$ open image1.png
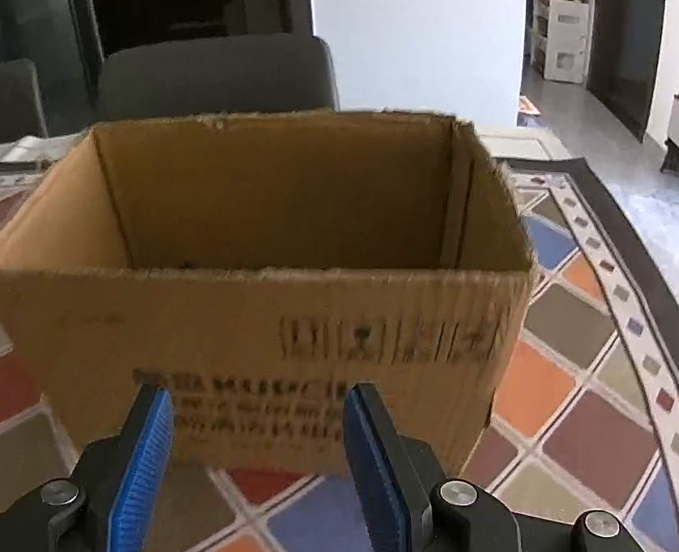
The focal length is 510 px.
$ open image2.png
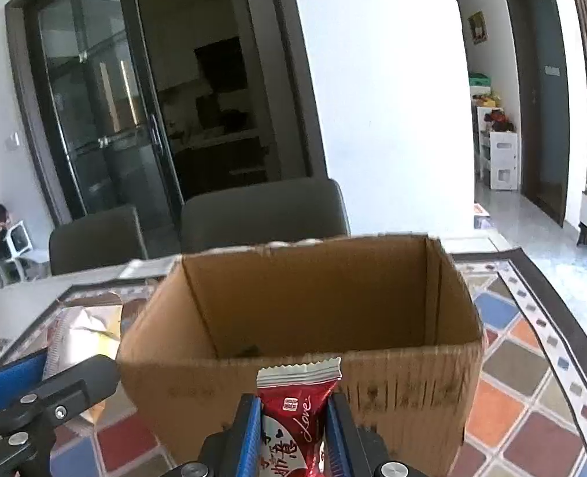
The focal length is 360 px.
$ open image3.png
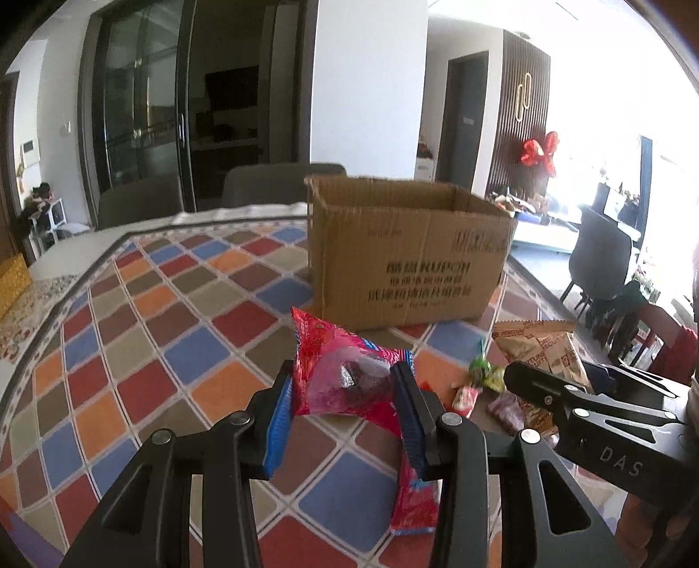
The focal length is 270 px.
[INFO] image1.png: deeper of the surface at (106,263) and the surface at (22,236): surface at (106,263)
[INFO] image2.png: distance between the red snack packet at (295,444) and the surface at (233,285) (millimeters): 237
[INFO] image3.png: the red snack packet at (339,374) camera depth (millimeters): 116
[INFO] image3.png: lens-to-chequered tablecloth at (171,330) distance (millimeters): 295
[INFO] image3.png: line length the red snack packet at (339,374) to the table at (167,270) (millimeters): 443
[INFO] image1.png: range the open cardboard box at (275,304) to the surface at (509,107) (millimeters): 1413
